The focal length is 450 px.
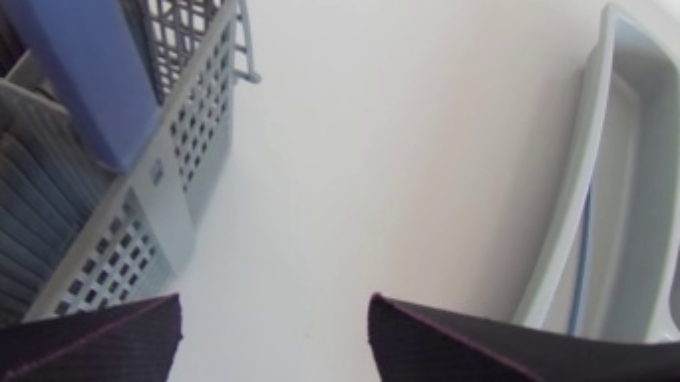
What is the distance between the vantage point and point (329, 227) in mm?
236

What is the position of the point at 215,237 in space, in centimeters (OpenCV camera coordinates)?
(-6.2, 2.4, 22.0)

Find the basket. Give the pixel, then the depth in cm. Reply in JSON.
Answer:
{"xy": [2, 152], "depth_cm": 12.2}

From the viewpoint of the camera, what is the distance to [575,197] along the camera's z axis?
0.219m

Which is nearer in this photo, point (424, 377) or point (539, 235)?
point (424, 377)

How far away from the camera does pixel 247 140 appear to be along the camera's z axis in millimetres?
247

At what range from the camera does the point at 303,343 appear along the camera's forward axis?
0.685 feet

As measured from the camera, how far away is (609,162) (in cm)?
30.0

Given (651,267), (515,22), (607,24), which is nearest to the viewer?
(651,267)

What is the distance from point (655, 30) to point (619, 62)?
0.182m

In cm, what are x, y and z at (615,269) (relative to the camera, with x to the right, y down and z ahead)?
(18.7, 5.2, 26.0)

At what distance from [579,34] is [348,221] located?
300mm

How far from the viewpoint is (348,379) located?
0.676 ft

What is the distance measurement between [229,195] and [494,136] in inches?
6.81

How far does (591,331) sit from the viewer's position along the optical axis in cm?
24.0

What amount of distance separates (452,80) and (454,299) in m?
0.148

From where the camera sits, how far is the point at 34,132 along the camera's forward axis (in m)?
0.121

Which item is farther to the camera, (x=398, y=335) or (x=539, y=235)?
(x=539, y=235)
